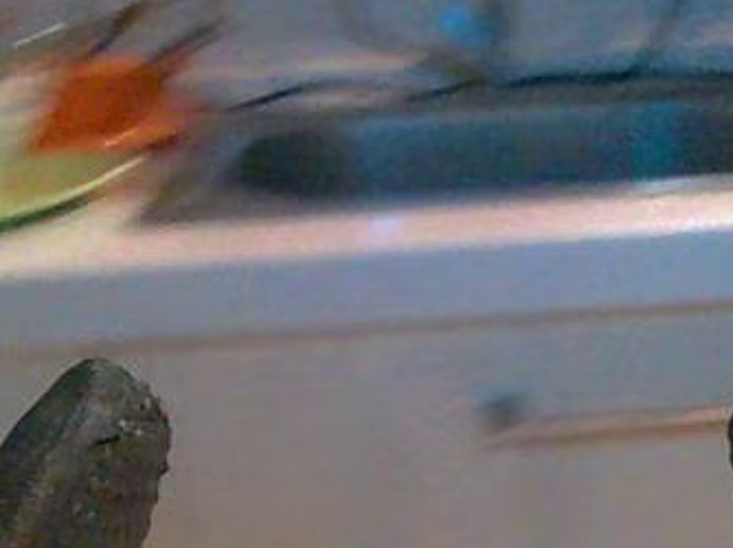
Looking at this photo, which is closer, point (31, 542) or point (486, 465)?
point (31, 542)

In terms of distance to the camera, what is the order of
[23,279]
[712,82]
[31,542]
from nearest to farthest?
[31,542], [23,279], [712,82]

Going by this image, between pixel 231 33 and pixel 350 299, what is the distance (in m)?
0.50

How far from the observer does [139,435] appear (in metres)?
0.09

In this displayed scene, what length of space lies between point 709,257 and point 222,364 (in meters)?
0.22

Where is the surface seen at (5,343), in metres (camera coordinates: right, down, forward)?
(-0.156, 0.030, 0.383)

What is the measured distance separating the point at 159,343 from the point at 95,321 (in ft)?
0.09

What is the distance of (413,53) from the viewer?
83.9 cm

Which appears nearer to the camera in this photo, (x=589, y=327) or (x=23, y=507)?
(x=23, y=507)

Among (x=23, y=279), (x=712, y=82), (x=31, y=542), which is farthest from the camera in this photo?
(x=712, y=82)

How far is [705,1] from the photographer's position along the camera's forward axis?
2.783 ft

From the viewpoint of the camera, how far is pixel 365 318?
39.1cm

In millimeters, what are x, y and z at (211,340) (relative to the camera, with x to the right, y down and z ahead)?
(-68, 30, 389)

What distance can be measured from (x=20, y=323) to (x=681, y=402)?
0.30 metres

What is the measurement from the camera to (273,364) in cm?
39.5

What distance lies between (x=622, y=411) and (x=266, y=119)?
0.44m

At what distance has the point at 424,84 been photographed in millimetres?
847

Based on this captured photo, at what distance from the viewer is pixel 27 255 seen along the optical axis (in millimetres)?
396

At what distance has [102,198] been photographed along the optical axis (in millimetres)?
478

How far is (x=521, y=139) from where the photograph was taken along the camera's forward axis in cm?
77.9

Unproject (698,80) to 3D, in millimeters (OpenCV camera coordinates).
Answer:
(319, -185, 868)

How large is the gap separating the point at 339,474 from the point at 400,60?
51.9 cm
